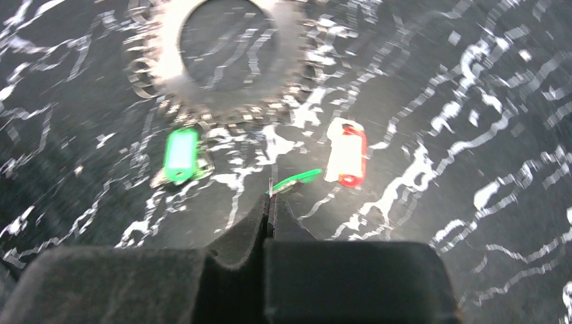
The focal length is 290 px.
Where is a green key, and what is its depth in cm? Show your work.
Position in the image: (179, 163)
Edges: (179, 181), (182, 129)
Apparent size = sqrt((182 - 179)^2 + (181 - 129)^2) = 52 px
Actual size: about 4.3 cm
Distance from the camera = focal length * actual size / apparent size = 290 * 4.3 / 52 = 24.0 cm
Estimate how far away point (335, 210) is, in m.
0.240
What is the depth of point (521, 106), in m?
0.238
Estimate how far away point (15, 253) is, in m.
0.249
